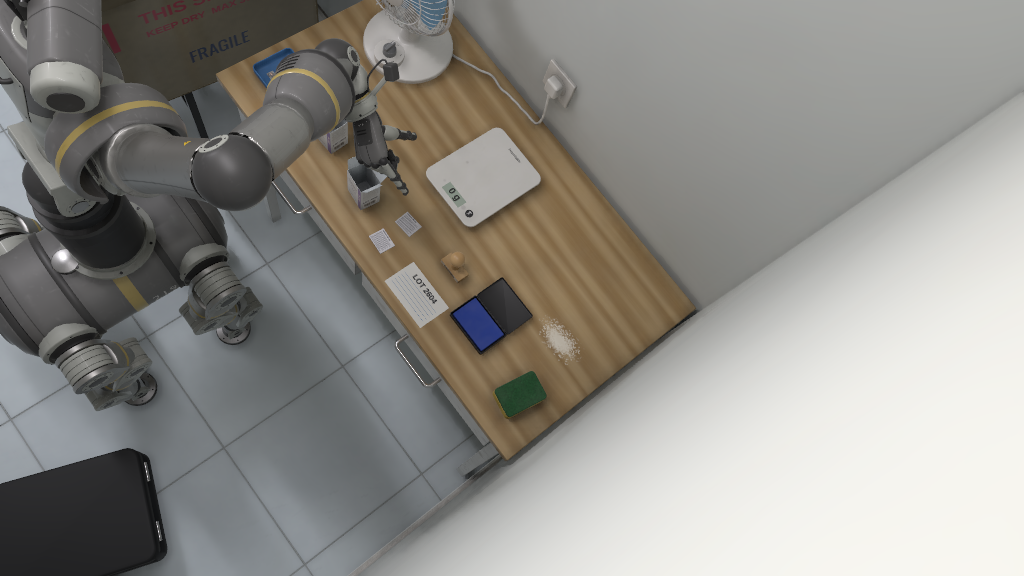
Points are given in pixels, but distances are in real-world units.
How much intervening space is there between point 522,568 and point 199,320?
1697 mm

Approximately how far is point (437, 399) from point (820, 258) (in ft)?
5.50

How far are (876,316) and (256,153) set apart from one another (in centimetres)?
78.9

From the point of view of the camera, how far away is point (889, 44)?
1.00 meters

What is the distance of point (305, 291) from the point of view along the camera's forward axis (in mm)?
2370

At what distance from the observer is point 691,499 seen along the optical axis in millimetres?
288

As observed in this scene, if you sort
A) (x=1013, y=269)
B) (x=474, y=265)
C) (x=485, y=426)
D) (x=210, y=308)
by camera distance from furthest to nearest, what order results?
(x=210, y=308) → (x=474, y=265) → (x=485, y=426) → (x=1013, y=269)

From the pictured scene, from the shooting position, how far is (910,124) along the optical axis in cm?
104.7

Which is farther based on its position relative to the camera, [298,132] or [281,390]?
[281,390]

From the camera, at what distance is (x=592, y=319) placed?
5.505 feet

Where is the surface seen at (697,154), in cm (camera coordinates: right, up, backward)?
(35.1, 25.3, -144.5)

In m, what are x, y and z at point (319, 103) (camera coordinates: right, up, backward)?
(-0.263, 0.252, -1.042)

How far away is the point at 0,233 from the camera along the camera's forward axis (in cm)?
173.7

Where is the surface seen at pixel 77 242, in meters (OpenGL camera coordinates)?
(-0.878, 0.092, -1.543)

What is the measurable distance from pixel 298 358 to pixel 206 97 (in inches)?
36.89

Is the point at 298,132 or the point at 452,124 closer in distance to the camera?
the point at 298,132

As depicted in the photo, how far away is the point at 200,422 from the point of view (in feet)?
7.19

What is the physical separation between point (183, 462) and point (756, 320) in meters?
1.91

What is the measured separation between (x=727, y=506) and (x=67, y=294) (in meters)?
1.78

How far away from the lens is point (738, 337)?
0.68 meters

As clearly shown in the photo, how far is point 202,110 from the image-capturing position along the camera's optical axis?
8.183 feet

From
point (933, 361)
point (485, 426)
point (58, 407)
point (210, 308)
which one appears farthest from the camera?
point (58, 407)

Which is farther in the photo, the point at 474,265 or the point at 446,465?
the point at 446,465
